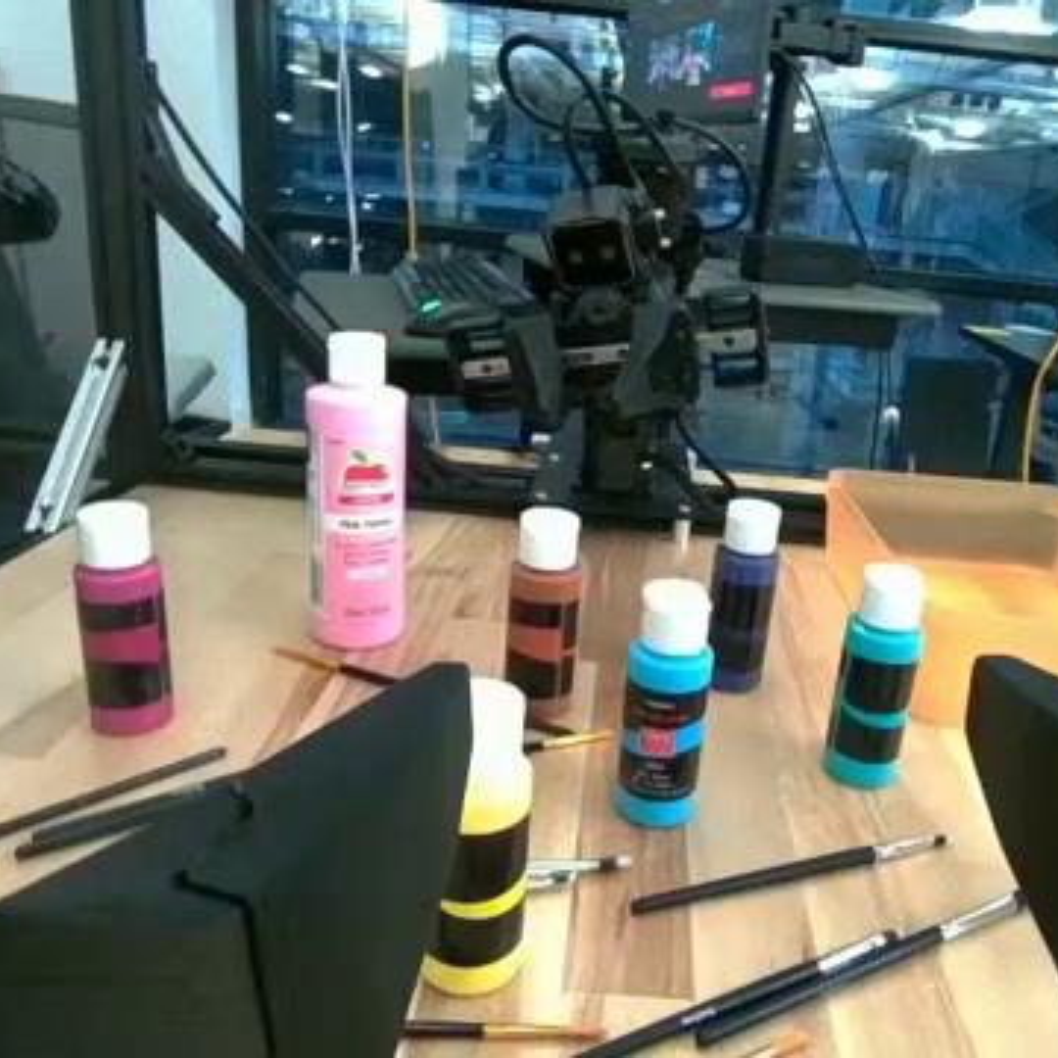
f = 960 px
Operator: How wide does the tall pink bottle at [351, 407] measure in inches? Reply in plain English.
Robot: It measures about 1.8 in.
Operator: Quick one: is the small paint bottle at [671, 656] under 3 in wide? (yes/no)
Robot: yes
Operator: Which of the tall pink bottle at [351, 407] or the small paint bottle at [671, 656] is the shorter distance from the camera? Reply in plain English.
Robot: The small paint bottle is closer to the camera.
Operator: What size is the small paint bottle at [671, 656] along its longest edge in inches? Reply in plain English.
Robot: Somewhere around 4.0 in.
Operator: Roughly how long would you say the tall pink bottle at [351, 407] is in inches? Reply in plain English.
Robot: Best guess, 6.4 in.
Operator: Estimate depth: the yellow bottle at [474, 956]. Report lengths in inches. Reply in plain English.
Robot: About 11.7 in.
